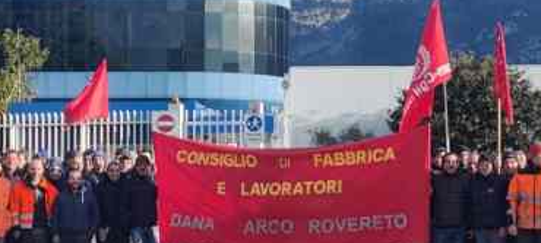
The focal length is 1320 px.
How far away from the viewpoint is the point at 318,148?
641 inches

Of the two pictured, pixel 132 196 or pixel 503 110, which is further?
pixel 503 110

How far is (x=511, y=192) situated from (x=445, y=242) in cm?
117

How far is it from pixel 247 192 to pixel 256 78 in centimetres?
5235

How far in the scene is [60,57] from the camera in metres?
66.5

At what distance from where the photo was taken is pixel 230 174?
16540mm

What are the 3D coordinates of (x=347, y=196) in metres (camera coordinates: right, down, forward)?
(0.94, 0.92, 16.12)

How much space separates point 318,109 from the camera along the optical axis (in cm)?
4941

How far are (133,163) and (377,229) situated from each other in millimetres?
3338

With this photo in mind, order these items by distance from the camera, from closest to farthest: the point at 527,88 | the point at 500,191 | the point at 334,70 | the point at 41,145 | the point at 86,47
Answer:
the point at 500,191 < the point at 41,145 < the point at 527,88 < the point at 334,70 < the point at 86,47

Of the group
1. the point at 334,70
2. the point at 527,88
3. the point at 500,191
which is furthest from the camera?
the point at 334,70

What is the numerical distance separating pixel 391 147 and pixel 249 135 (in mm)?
9383

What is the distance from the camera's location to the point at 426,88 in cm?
1718

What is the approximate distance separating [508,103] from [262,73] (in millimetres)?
46880

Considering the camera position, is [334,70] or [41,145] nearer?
[41,145]

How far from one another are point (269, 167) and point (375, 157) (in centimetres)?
134

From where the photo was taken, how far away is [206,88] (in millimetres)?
66832

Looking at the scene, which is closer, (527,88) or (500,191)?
(500,191)

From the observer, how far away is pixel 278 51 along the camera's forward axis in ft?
234

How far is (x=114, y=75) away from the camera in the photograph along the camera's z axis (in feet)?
217

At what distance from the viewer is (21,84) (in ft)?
165

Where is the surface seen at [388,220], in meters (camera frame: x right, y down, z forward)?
(1.42, 1.19, 15.92)

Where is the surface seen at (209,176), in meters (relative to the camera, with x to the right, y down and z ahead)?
(-0.76, 0.69, 16.62)
